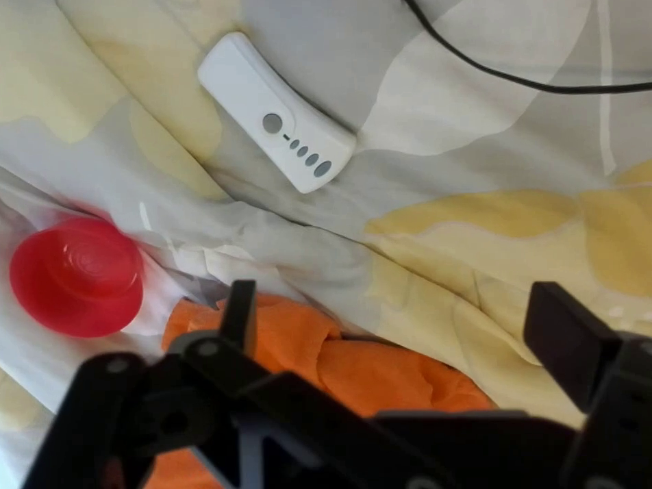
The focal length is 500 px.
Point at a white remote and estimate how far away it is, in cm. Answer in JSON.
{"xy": [278, 111], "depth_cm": 36.9}
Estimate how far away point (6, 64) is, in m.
0.375
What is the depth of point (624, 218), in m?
0.367
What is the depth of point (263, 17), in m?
0.356
